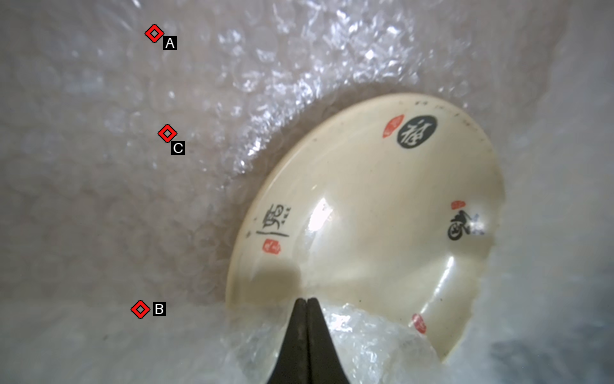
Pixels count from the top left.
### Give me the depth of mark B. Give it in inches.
3.4

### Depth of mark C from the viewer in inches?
3.0

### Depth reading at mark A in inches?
2.7

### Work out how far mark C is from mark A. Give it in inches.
1.2

